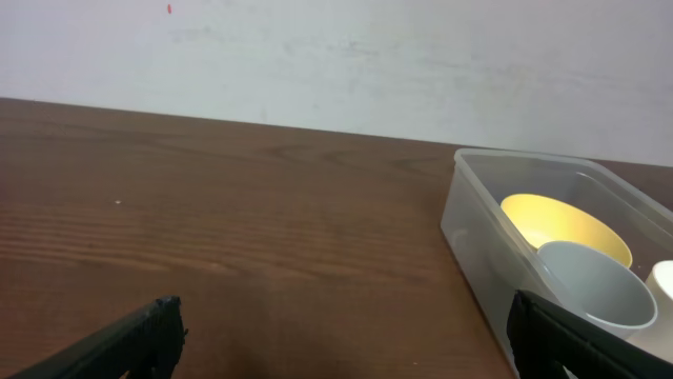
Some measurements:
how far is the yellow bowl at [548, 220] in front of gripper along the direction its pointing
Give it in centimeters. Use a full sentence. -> Looking down the gripper's axis, the fingertips are behind the yellow bowl at [548, 220] by 24.4 cm.
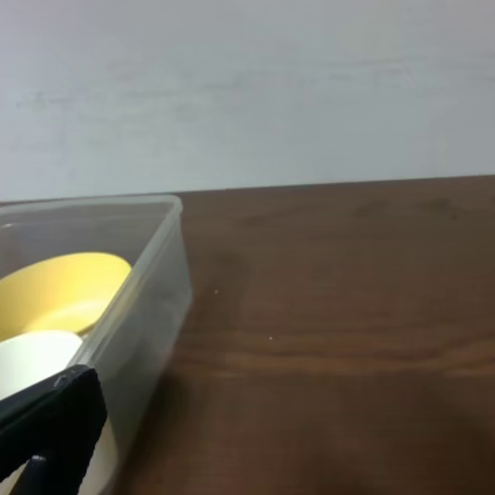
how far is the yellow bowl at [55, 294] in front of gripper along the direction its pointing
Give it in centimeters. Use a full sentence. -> Looking down the gripper's axis, the fingertips are behind the yellow bowl at [55, 294] by 23.7 cm.
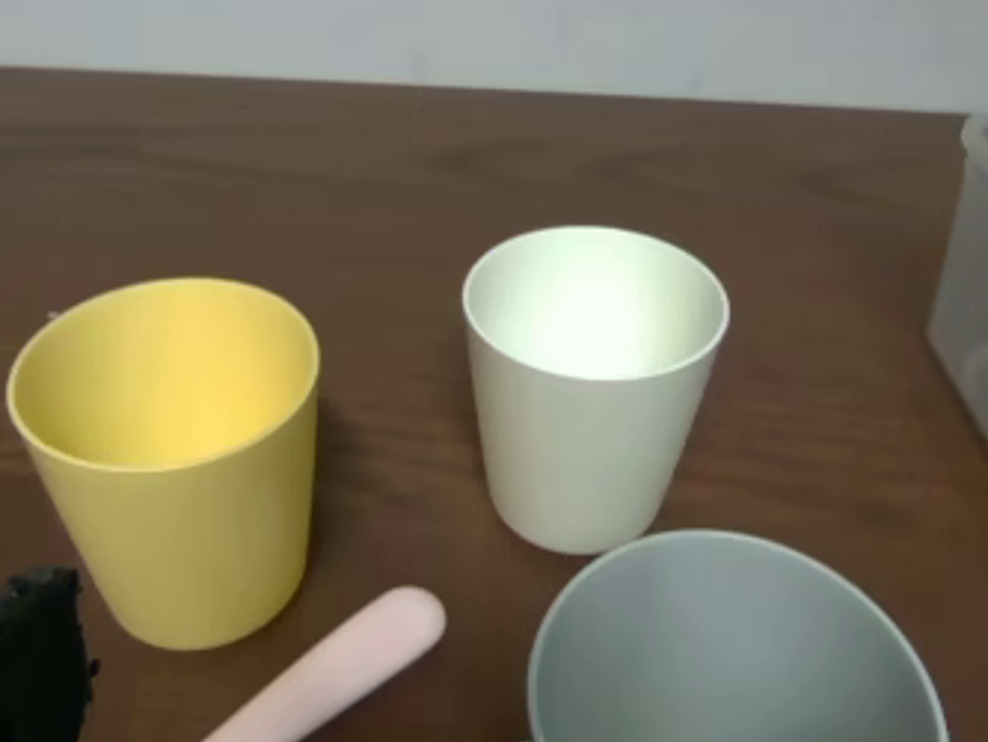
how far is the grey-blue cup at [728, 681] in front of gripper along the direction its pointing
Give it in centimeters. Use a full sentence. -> Looking down the gripper's axis, the fingertips are behind the grey-blue cup at [728, 681] by 8.5 cm.
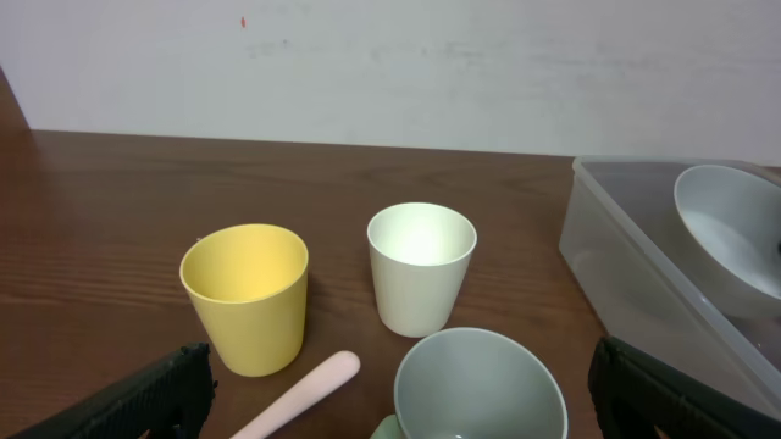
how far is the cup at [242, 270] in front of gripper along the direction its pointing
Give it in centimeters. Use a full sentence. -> Looking down the gripper's axis, the fingertips are behind the cup at [242, 270] by 16.9 cm.
